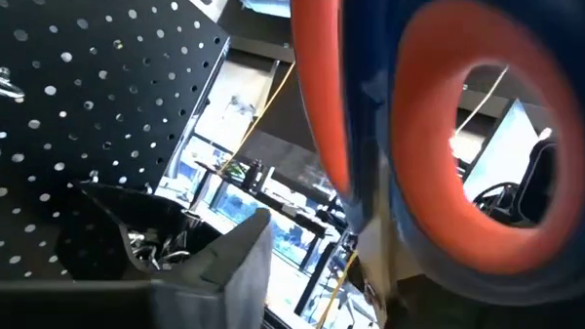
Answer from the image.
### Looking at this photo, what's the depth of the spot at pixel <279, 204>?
212.0 centimeters

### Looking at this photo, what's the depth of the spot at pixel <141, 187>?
29.7 centimeters

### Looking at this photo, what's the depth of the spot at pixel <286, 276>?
306.8 centimeters

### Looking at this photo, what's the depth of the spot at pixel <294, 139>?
351.4 centimeters

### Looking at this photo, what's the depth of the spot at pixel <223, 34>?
31.4 centimeters

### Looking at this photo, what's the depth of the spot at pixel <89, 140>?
24.8 centimeters

